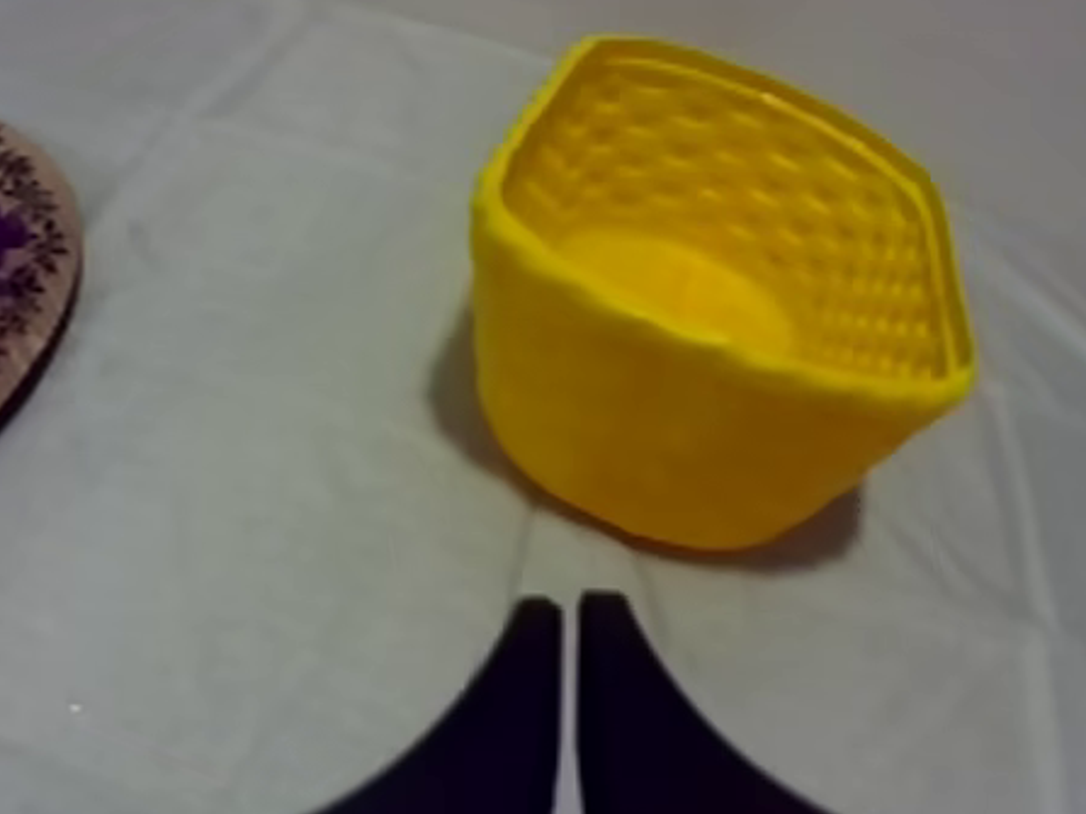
(1) How wide is the yellow basket located at <720, 387>, so I know how far to open the claw? (Unit: m)
Solution: 0.158
